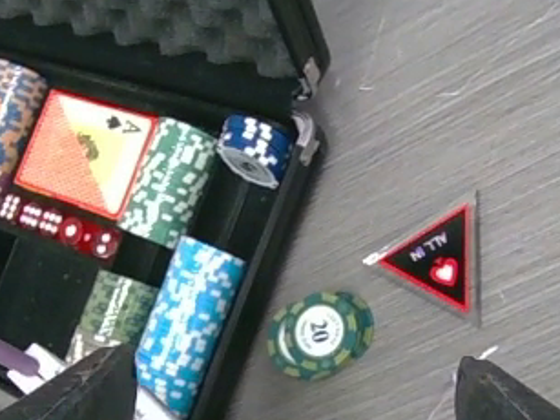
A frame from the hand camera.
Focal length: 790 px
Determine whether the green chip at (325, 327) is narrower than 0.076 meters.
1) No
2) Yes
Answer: 2) Yes
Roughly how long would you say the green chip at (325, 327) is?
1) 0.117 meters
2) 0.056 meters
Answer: 2) 0.056 meters
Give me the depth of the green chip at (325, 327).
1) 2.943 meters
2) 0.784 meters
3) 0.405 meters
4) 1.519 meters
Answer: 3) 0.405 meters
